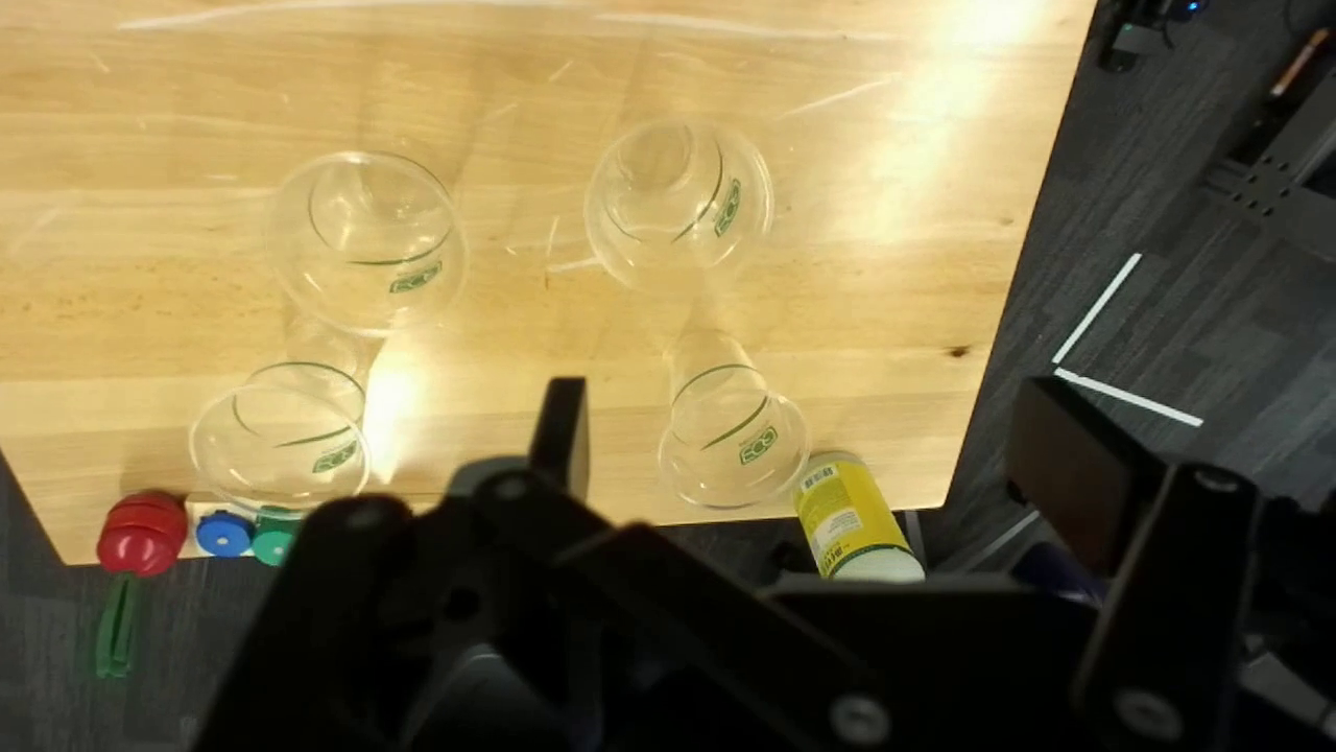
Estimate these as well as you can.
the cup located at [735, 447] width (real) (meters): 0.11
